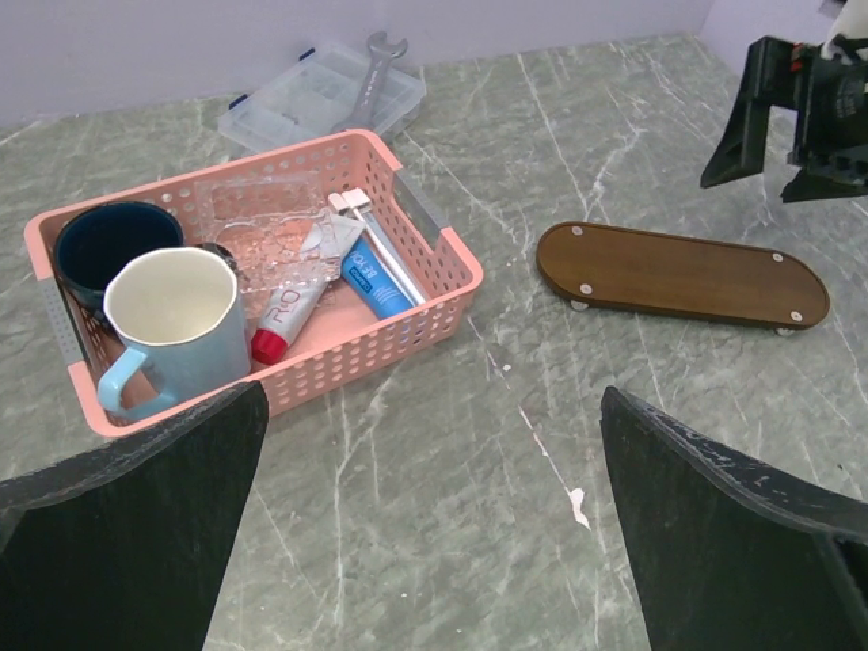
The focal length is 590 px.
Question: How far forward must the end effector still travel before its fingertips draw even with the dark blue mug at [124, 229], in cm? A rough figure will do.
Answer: 27 cm.

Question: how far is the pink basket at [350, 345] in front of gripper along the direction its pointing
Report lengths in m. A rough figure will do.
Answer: 0.19 m.

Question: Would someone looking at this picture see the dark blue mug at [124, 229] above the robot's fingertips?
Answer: Yes.

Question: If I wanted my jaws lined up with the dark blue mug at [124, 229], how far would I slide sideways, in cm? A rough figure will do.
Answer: Left: 26 cm.

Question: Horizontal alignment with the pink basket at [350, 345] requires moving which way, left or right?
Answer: Left.

